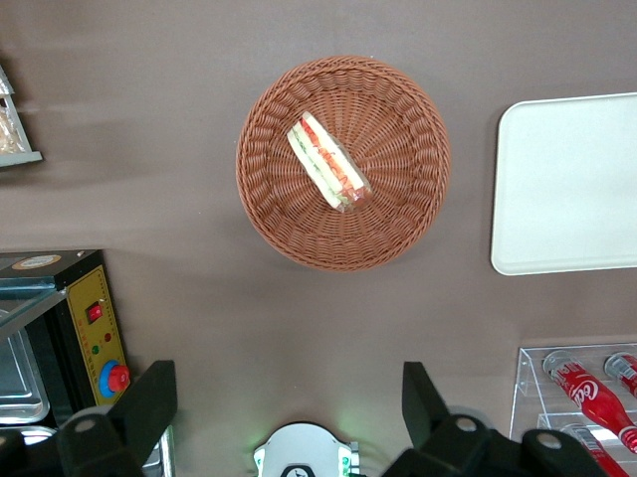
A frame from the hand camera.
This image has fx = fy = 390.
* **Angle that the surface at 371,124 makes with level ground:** 4°
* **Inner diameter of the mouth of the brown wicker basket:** 27.5 centimeters
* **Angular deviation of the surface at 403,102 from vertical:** 26°
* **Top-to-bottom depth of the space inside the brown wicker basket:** 4.5 centimeters
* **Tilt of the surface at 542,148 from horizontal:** 0°
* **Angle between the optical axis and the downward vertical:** 17°
